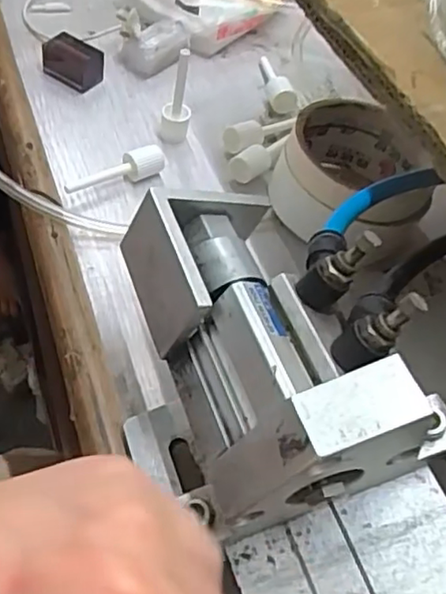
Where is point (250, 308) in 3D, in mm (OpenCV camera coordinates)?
(9, 3, 218)

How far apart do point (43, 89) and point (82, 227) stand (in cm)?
13.6

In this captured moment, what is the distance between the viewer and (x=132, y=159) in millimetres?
373

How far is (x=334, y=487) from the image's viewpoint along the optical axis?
216mm

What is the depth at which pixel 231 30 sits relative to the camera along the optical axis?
46.4 centimetres

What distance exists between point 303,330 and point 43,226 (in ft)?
0.60

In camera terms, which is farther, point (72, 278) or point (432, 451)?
point (72, 278)

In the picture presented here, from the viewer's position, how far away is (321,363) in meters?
0.22

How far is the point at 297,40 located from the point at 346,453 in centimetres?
33.9

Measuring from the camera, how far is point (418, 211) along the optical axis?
357 millimetres

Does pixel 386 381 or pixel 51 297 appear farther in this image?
pixel 51 297

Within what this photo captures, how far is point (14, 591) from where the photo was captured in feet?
0.46

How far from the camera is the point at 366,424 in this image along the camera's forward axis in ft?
0.63

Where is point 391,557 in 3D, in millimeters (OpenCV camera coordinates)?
(58, 91, 237)

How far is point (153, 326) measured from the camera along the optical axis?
24.1 cm

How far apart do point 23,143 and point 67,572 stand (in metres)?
0.29

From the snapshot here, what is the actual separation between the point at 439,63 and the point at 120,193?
19.5cm

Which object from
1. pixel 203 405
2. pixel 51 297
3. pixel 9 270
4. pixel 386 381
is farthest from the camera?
pixel 9 270

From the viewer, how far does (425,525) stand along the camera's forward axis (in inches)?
9.46

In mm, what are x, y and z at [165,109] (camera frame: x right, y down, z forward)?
(-38, -123, 397)

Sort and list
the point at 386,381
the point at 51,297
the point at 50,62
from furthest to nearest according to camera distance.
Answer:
the point at 50,62
the point at 51,297
the point at 386,381

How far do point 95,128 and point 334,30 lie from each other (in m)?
0.18
